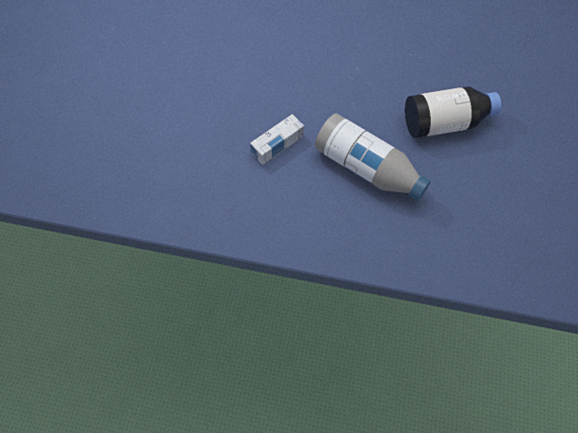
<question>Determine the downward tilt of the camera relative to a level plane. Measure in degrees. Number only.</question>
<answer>64</answer>
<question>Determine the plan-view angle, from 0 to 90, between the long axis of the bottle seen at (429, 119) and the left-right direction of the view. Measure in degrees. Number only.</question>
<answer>11</answer>
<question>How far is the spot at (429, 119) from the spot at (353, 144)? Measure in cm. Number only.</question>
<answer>10.9</answer>
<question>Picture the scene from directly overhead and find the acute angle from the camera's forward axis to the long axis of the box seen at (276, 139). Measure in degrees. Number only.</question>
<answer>49</answer>
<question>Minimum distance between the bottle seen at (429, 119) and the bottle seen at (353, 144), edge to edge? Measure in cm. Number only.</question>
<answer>4.1</answer>
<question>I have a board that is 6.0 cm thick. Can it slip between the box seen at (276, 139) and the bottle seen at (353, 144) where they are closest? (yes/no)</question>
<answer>no</answer>
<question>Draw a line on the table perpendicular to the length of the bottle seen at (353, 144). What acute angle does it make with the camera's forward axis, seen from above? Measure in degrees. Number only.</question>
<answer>37</answer>
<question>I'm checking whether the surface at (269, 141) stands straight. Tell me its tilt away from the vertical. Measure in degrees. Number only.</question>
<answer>90</answer>
